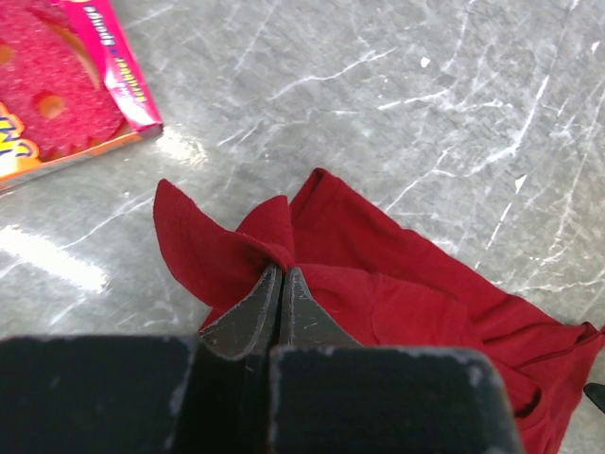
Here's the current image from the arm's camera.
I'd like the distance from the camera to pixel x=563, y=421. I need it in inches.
18.2 inches
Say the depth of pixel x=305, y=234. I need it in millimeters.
314 millimeters
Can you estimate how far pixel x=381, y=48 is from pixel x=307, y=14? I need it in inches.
2.9 inches
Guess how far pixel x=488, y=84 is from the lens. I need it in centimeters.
37.9 centimeters
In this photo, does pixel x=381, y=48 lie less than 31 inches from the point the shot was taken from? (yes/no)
yes
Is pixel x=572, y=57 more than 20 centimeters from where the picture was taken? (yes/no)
yes
